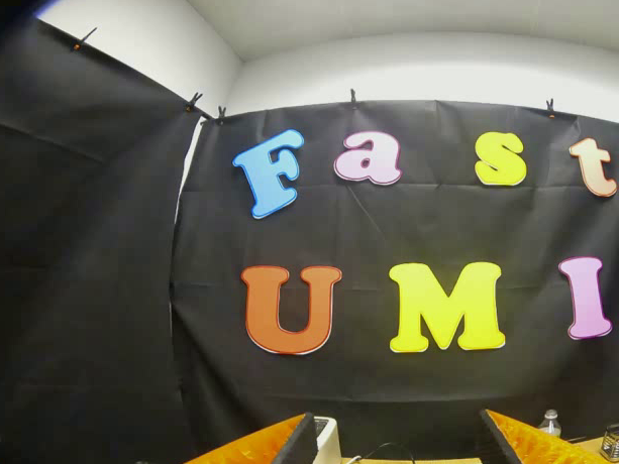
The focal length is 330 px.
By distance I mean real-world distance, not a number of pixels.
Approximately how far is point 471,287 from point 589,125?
97.6cm

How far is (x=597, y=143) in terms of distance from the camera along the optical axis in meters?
0.855

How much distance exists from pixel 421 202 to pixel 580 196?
572 mm

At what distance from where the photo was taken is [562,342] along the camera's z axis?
2.172 ft

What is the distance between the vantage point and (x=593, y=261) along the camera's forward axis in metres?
0.708

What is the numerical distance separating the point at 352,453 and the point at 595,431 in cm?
75.9

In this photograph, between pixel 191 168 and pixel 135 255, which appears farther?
pixel 191 168

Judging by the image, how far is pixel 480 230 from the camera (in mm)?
904

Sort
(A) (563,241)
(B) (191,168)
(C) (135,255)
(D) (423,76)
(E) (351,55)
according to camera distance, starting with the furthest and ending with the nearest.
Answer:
(E) (351,55) → (D) (423,76) → (B) (191,168) → (C) (135,255) → (A) (563,241)

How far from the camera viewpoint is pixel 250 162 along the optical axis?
1.224m

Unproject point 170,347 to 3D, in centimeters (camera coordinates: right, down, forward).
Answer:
(-48.0, 38.8, 92.3)

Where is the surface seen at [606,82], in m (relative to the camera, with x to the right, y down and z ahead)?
(1.539, -1.120, 1.069)

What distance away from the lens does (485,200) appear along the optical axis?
3.060 ft

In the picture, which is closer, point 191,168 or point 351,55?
point 191,168

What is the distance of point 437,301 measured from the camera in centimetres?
86.3

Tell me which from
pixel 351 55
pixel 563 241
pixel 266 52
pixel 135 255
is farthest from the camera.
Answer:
pixel 266 52

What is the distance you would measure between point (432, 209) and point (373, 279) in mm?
322

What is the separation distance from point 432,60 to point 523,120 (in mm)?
939

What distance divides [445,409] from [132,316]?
98.9 centimetres

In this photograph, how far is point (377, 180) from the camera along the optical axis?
1073 millimetres

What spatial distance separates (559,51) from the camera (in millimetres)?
1288

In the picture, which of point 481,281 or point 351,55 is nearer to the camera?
point 481,281

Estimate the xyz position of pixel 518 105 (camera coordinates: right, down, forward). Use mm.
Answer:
(848, -686, 1108)
